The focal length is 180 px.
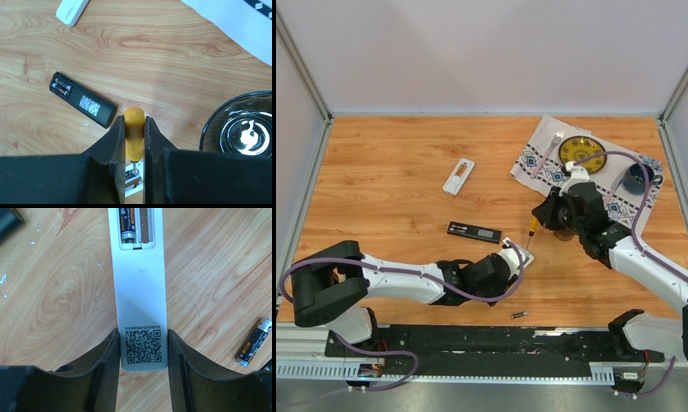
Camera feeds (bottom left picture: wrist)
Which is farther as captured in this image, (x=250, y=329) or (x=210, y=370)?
(x=250, y=329)

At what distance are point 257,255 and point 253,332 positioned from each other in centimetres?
6.2

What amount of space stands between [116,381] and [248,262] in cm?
13.1

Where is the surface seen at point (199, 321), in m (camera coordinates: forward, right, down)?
(0.149, 0.052, 0.009)

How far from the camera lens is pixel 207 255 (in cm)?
14.0

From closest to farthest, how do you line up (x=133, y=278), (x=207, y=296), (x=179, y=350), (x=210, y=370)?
(x=210, y=370) < (x=179, y=350) < (x=133, y=278) < (x=207, y=296)

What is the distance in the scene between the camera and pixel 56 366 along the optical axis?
6.36 inches

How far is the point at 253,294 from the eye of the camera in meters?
0.142

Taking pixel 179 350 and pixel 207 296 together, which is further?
pixel 207 296

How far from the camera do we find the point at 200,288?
14.4cm

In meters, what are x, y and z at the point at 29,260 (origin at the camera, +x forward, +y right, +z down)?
(0.148, -0.084, -0.039)

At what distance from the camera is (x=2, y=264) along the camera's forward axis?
150mm

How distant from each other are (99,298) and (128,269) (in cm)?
4.0

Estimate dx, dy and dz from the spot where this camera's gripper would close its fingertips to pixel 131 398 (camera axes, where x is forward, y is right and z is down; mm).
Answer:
(14, -11, 60)

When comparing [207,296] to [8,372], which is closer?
[8,372]

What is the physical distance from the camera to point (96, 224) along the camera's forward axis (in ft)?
0.462

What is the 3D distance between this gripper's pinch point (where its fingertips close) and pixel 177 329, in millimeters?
27

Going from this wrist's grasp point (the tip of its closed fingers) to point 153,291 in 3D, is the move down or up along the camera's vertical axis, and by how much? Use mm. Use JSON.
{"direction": "up", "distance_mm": 32}

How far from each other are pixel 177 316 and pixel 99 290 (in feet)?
0.217

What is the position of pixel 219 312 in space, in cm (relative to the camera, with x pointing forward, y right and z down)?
(14.6, 6.8, 0.2)

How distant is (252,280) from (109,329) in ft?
0.401

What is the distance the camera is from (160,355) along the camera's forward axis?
13.1 centimetres

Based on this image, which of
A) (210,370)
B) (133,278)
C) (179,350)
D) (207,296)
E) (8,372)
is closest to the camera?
(8,372)

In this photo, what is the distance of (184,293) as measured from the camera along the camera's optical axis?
0.146 metres

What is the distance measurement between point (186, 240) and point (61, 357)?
5.55 inches

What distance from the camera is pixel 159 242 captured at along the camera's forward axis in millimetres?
121

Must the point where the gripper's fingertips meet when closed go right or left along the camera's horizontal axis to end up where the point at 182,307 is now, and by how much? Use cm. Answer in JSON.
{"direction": "right", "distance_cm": 3.1}
